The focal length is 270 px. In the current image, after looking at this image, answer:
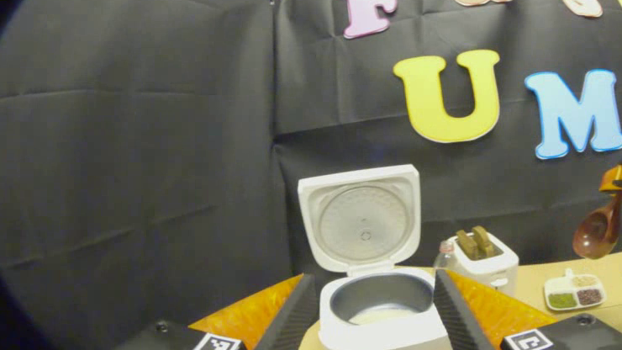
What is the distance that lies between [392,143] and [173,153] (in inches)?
27.52

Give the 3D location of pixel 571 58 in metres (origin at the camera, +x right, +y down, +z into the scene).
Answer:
(0.800, -0.420, 0.460)

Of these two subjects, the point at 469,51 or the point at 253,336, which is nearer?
the point at 253,336

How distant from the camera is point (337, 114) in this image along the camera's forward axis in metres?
0.94

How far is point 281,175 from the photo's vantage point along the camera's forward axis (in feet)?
3.57

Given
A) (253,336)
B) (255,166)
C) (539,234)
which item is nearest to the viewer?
(253,336)

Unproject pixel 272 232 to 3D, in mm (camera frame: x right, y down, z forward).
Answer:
(-155, 252, 1018)

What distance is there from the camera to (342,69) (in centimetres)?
92.1

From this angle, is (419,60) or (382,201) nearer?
(382,201)

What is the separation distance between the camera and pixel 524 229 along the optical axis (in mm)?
644

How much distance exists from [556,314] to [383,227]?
0.49 meters

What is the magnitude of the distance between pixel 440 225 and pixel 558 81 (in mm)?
683

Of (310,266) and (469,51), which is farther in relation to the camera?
(310,266)

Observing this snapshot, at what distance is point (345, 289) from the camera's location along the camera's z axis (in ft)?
1.81

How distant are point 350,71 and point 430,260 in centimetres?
83.1

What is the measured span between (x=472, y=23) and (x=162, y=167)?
1106 millimetres

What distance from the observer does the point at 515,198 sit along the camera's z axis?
2.146 ft

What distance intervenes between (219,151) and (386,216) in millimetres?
599

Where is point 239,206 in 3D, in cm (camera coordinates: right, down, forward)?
(-25.5, 12.5, 91.5)

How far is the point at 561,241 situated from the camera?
0.57 metres

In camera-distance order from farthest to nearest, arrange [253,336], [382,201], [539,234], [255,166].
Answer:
[255,166]
[539,234]
[382,201]
[253,336]

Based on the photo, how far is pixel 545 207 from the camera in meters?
0.59

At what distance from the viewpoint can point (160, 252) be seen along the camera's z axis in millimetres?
671
